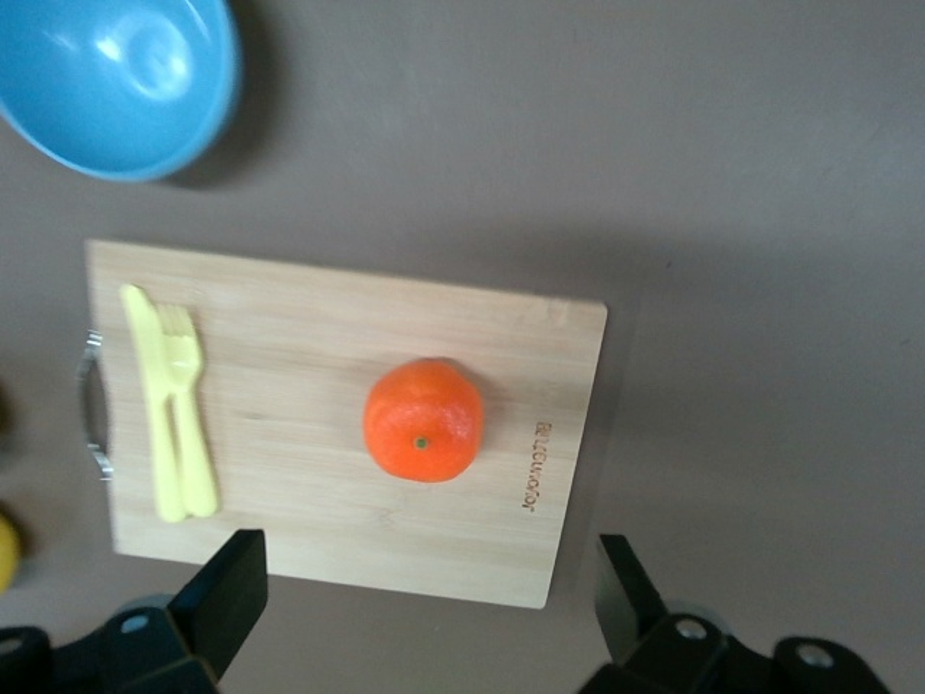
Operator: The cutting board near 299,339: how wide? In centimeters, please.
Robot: Roughly 32.5 centimeters.
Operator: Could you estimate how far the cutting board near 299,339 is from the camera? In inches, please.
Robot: The depth is 14.3 inches.
